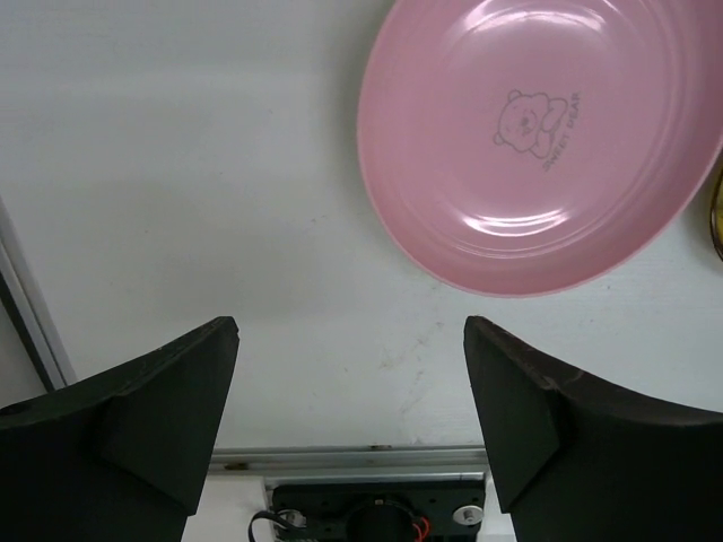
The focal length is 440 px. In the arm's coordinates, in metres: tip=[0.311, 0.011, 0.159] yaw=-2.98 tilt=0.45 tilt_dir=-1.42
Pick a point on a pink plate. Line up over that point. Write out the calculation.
Pink plate: pixel (538, 134)
Spot straight below the gripper: (354, 204)
Error right in the image ≈ 0.106 m
Error up in the image ≈ 0.043 m
Image right, in the arm's axes = (cos(yaw), sin(yaw)) = (cos(-2.98), sin(-2.98)) = (-0.987, -0.161)
Image up, in the arm's axes = (-sin(yaw), cos(yaw)) = (0.161, -0.987)
Move = error right × image right + error up × image up = 0.106 × (-0.987, -0.161) + 0.043 × (0.161, -0.987) = (-0.098, -0.060) m
Goal = tip + move = (0.311, 0.011) + (-0.098, -0.060) = (0.213, -0.049) m
Distance to move = √((-0.098)² + (-0.060)²) = 0.115 m
Lined up before the move (within 0.02 m)? 0.115 ≥ 0.02, so no
